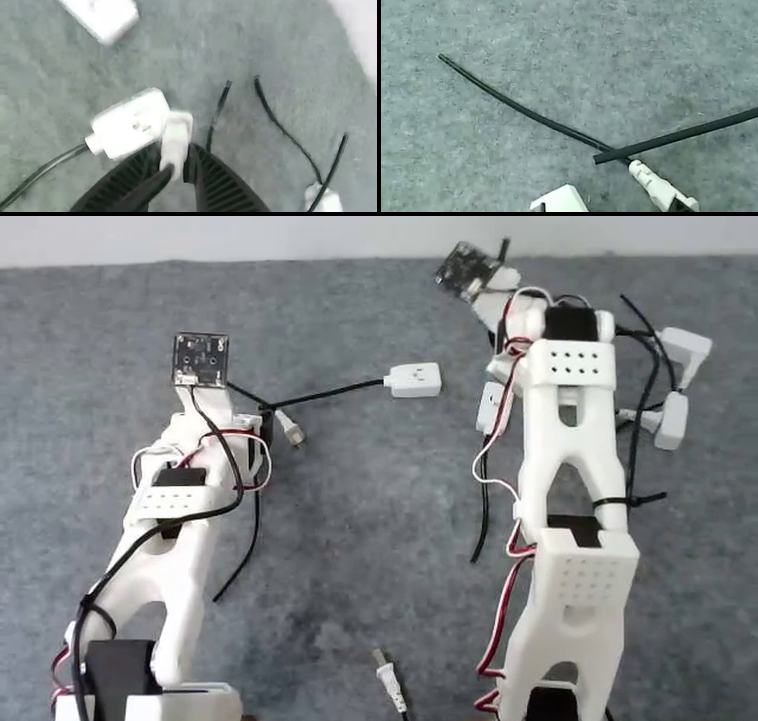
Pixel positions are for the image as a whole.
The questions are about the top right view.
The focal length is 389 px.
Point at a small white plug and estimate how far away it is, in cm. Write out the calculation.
Position in the image: (657, 188)
Edge pixels: (654, 203), (668, 182)
Size in the image = √((668 − 654)² + (203 − 182)²) = 25 px
Physical size ≈ 1.2 cm
Distance = focal length × physical size / size in the image = 389 × 1.2 / 25 = 18.7 cm
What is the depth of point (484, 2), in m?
0.253
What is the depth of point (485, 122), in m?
0.214
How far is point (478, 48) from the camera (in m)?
0.236
